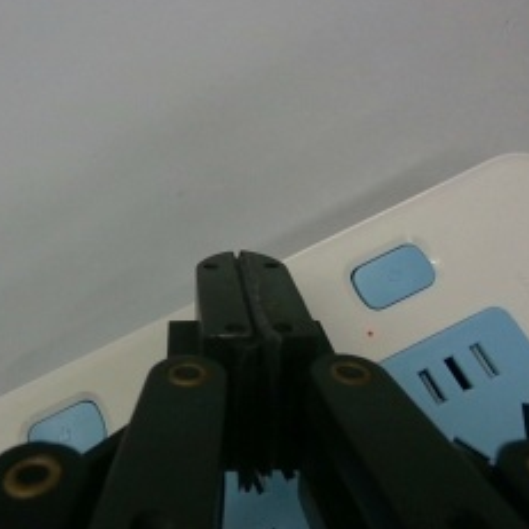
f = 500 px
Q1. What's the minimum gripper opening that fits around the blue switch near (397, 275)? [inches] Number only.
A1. 0.5

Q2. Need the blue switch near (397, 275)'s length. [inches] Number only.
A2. 0.7

